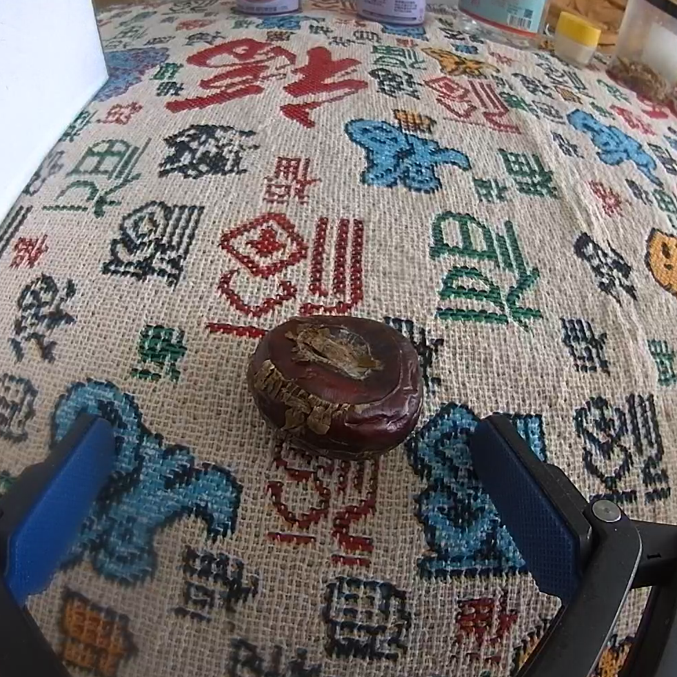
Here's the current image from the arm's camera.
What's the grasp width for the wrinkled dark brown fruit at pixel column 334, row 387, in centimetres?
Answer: I'd say 4.2 cm.
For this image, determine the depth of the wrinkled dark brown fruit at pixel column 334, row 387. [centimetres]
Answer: The wrinkled dark brown fruit at pixel column 334, row 387 sits about 9.3 cm away.
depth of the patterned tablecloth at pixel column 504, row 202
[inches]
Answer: About 6.7 in from the camera.
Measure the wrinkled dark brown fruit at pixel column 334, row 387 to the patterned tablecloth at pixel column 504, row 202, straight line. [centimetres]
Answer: Close to 13.1 cm.
